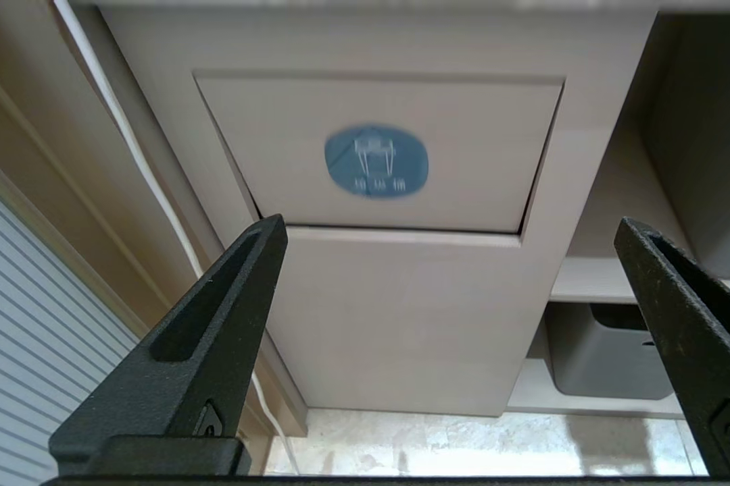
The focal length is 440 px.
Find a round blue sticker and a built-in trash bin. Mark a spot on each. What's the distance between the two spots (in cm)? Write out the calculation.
Round blue sticker: pixel (374, 152), depth ≈ 41.3 cm
Built-in trash bin: pixel (605, 360), depth ≈ 74.0 cm
Difference in the image plane ≈ 45.8 cm
Depth difference = 74.0 - 41.3 = 32.7 cm
Straight-line distance = √(difference in the image plane² + depth difference²) = √(45.8² + 32.7²) = 56.3 cm
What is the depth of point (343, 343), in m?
0.694
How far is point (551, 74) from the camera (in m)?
0.335
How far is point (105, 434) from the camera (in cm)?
6.2
